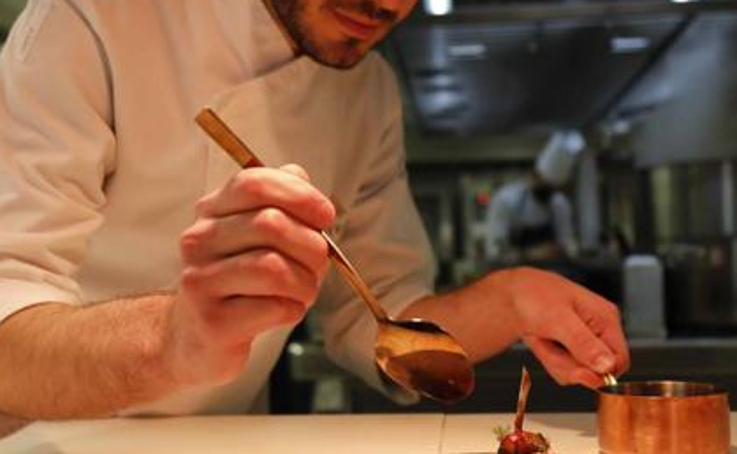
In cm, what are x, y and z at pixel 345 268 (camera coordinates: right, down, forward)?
(-2, 4, 86)

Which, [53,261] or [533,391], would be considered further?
[533,391]

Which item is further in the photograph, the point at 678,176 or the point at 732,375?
the point at 678,176

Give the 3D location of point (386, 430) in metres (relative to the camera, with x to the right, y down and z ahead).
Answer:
(0.02, 0.24, 1.16)

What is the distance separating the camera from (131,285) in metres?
1.35

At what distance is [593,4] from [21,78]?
202cm

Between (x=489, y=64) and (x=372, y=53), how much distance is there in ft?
8.89

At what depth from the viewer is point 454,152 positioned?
8162 mm

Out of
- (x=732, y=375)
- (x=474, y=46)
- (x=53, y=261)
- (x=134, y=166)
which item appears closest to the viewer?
(x=53, y=261)

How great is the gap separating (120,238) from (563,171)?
14.1 ft

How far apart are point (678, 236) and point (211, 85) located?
2.63 meters

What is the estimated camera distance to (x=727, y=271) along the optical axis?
2727 millimetres

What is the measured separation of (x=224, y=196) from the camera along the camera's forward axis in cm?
74

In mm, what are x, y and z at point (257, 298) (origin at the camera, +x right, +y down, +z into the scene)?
(-87, 56, 763)

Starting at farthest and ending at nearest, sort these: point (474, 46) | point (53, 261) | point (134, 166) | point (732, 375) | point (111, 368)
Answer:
point (474, 46) > point (732, 375) > point (134, 166) > point (53, 261) > point (111, 368)

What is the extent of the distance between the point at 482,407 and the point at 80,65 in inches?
61.2

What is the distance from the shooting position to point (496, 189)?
27.9 ft

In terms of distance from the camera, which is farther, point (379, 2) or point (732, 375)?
point (732, 375)

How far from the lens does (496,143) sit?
803 cm

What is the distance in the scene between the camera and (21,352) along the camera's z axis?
972mm

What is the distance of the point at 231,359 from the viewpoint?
832 millimetres

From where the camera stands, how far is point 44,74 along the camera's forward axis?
1.21 m

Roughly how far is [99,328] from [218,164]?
0.46 meters
